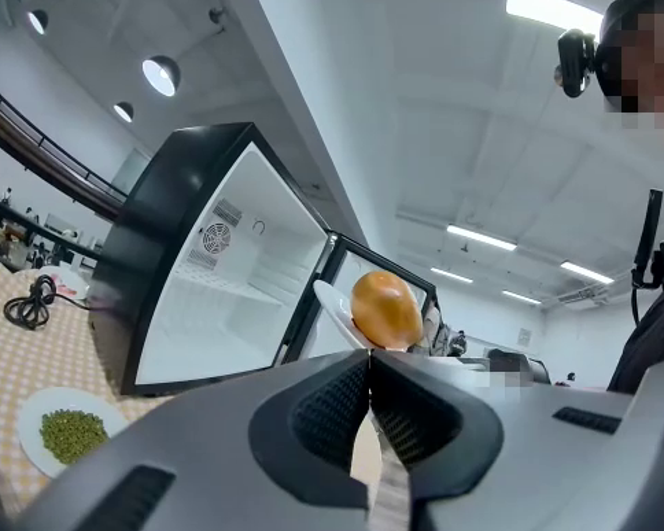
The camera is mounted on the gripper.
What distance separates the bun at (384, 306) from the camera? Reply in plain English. By my estimate, the bun at (384, 306) is 0.19 m from the camera.
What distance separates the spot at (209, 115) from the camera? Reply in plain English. By my estimate, the spot at (209, 115) is 3.01 m from the camera.
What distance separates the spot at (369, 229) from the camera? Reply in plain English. By my estimate, the spot at (369, 229) is 3.34 m from the camera.
